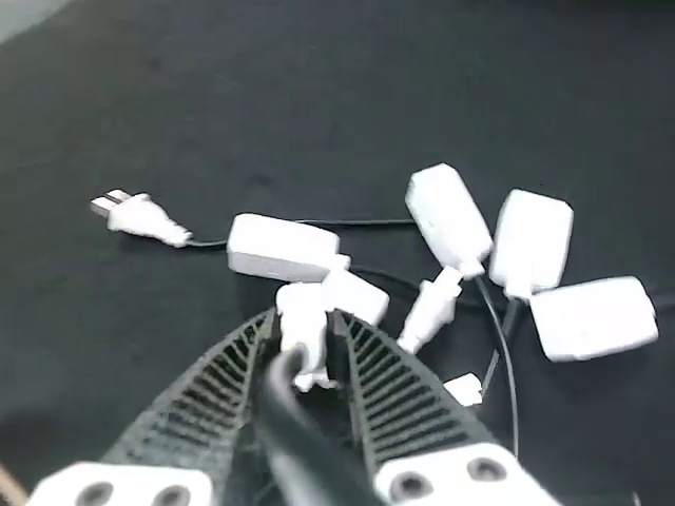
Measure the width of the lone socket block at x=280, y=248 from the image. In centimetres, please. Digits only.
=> 2.9
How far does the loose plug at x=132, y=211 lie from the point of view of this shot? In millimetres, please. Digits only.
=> 251
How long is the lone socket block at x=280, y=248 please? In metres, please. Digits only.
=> 0.059
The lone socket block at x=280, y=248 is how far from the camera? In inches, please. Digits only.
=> 8.7
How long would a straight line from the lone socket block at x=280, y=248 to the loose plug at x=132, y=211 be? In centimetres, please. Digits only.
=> 8.8
